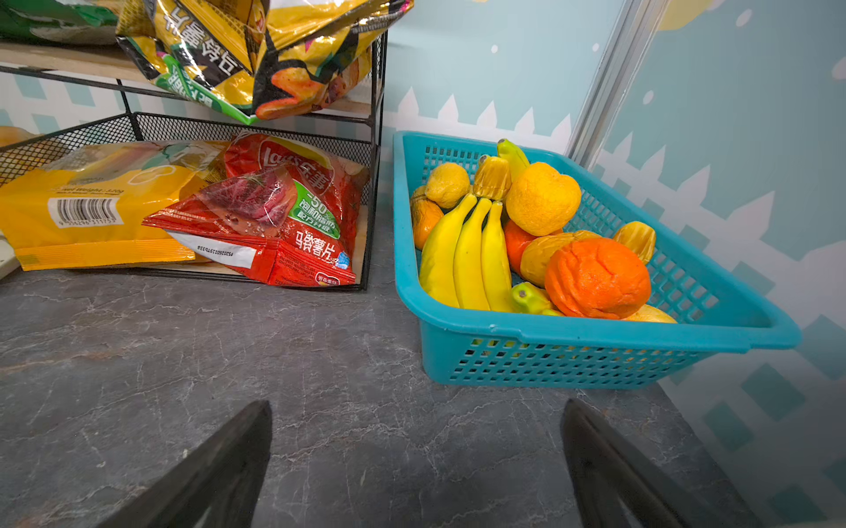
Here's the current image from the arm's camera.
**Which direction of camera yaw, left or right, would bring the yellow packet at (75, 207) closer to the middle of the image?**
left

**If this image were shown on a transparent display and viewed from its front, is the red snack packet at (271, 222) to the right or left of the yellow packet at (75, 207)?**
right

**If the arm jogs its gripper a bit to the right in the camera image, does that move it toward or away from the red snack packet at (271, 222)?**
away from

